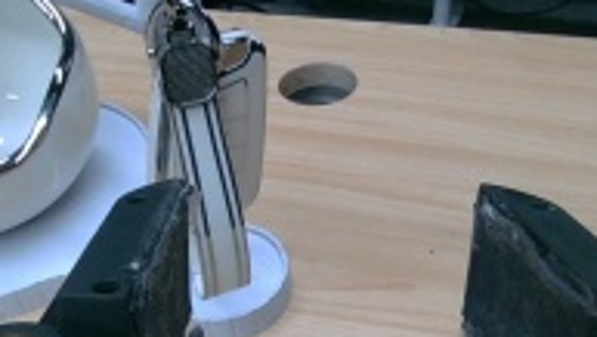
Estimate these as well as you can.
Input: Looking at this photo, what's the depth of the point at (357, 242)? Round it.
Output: 32 cm
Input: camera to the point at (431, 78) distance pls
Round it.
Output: 42 cm
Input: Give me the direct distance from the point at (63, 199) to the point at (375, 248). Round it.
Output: 16 cm
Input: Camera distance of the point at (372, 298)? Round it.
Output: 29 cm
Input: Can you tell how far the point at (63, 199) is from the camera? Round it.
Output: 34 cm
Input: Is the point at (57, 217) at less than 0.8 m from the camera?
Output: yes
